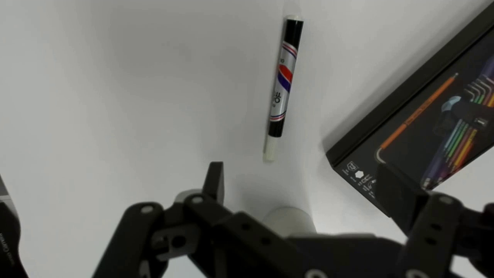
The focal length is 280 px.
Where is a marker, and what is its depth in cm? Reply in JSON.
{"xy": [288, 52], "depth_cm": 26.3}
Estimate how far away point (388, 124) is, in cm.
26.4
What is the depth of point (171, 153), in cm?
32.6
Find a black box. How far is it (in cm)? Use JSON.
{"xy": [424, 133], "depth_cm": 26.5}
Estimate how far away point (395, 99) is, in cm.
27.1
